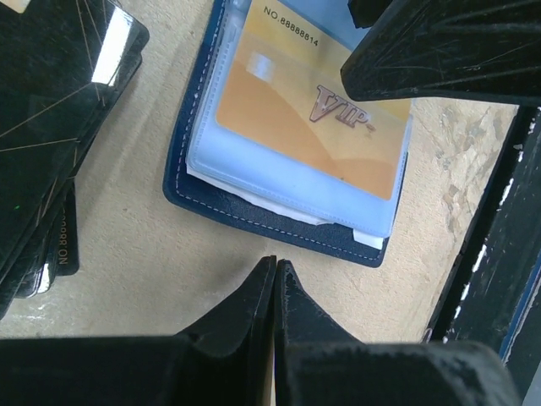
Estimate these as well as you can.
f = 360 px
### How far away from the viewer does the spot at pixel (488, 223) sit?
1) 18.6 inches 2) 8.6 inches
2) 8.6 inches

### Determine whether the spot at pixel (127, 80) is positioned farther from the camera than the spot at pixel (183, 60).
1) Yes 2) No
2) No

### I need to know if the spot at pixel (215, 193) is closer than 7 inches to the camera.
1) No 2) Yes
2) Yes

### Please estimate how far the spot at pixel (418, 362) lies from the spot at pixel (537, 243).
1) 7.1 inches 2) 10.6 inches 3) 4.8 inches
2) 10.6 inches

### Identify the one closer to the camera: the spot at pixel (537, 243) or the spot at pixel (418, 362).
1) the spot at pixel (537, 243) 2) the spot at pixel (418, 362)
2) the spot at pixel (418, 362)

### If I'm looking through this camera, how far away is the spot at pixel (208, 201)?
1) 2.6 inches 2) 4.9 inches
2) 4.9 inches

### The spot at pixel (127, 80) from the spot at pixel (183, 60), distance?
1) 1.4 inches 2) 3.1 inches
1) 1.4 inches

